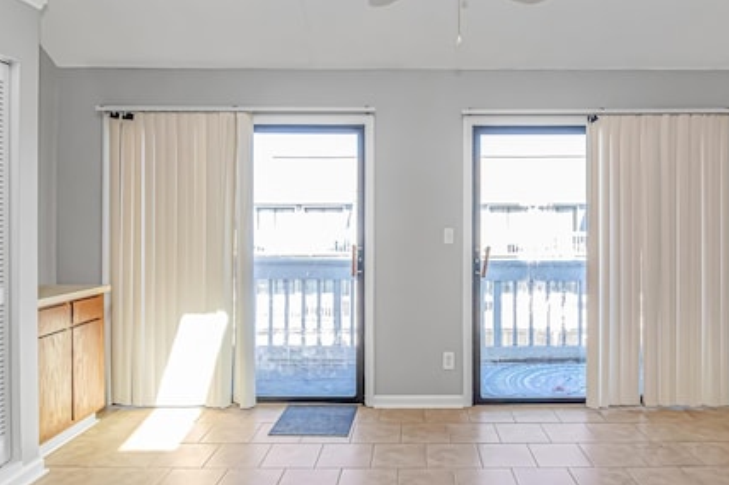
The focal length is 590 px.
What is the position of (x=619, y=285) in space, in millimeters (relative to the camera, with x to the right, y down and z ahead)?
(1729, 289, 3888)

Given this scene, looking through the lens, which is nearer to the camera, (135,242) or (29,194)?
(29,194)

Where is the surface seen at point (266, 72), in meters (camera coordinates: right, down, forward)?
(-0.67, -1.18, 4.14)

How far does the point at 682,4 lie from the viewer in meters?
3.41

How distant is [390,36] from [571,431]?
2.74 meters

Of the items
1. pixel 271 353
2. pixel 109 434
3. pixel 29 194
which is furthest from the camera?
pixel 271 353

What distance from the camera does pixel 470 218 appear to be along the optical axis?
406 centimetres

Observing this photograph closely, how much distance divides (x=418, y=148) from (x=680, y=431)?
2455 mm

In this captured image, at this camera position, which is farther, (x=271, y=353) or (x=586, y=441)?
(x=271, y=353)

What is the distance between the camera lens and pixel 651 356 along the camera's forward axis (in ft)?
12.8

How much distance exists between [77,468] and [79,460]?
12 centimetres

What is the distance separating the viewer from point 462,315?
406cm

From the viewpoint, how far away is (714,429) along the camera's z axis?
3.52 m

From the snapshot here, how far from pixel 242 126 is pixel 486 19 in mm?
1760

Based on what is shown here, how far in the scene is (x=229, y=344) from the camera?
415cm

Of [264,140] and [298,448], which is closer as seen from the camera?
[298,448]

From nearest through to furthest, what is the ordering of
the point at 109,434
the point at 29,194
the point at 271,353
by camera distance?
the point at 29,194 < the point at 109,434 < the point at 271,353

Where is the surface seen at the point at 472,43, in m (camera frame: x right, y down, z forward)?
(0.72, -1.31, 3.81)

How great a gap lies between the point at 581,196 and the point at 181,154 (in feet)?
9.18

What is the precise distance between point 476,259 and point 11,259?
2.71 meters

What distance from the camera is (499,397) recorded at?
4.17 m

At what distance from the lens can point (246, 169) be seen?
13.4 feet

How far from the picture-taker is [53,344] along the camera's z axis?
353 cm
